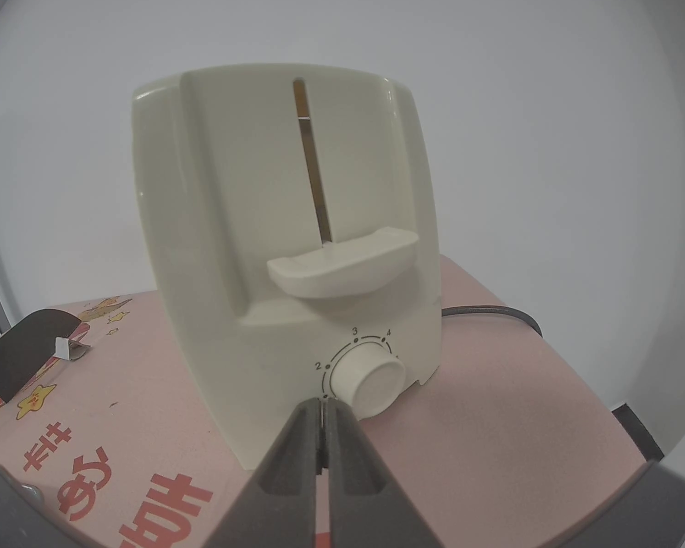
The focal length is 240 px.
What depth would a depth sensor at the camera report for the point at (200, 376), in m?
From where the picture was taken, the point at (200, 376) is about 0.068 m away.
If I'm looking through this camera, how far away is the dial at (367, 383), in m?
From the lens, the dial at (367, 383) is about 0.084 m away.
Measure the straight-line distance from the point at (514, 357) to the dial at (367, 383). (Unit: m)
Measured point to point, the point at (514, 357) and the dial at (367, 383) are 0.120 m apart.
